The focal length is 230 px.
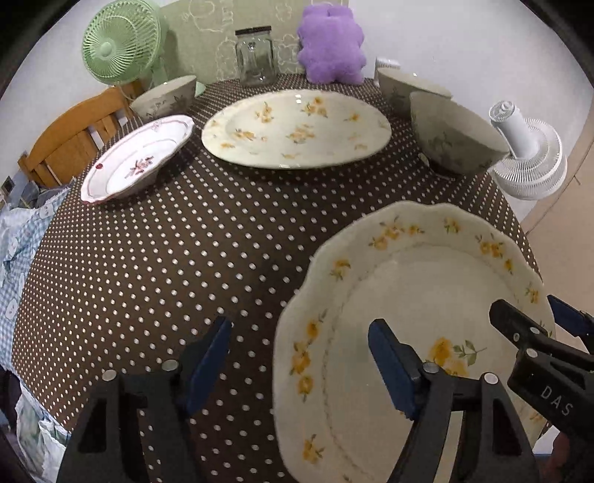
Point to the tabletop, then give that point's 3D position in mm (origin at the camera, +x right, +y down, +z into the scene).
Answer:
(156, 260), at (-118, 1, 161)

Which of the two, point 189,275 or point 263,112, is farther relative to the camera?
point 263,112

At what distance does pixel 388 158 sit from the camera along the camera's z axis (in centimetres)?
22.2

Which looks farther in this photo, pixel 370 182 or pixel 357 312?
pixel 370 182

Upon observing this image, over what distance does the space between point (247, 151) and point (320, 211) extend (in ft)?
0.26

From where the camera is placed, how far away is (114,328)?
0.13 meters

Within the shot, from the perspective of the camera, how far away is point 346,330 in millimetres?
123

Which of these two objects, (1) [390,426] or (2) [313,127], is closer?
(1) [390,426]

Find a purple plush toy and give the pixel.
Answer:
(330,45)

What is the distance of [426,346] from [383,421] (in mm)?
54

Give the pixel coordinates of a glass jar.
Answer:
[256, 55]

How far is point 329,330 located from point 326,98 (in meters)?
0.29

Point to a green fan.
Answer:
[120,41]

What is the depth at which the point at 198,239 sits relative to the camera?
171 mm

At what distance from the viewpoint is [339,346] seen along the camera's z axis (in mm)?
119

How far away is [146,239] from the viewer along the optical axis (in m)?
0.17

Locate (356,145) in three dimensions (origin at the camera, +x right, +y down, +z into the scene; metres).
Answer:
(0.050, -0.098, 0.177)

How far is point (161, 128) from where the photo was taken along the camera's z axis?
0.25 meters

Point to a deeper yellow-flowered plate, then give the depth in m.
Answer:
(297, 128), 0.244 m

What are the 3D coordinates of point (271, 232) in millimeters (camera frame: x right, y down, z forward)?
(-21, -20, 172)

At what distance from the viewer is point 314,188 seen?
19.5 centimetres

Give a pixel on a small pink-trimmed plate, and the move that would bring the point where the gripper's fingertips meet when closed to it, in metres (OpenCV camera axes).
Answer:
(139, 158), offset (-0.224, -0.176, 0.108)

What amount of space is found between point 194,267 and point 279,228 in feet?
0.24
